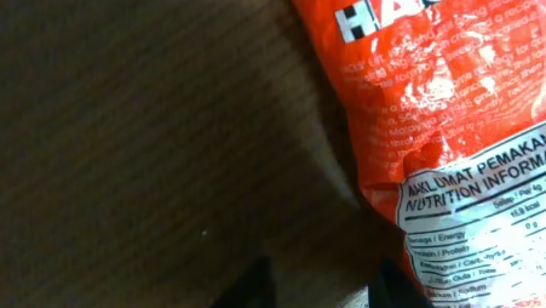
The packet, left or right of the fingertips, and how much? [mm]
I need to move sideways to line up with the packet, and the move is 34 mm to the right.
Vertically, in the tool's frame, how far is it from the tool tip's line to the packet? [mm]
In the gripper frame, the vertical correction needed to align with the packet is 59 mm up.
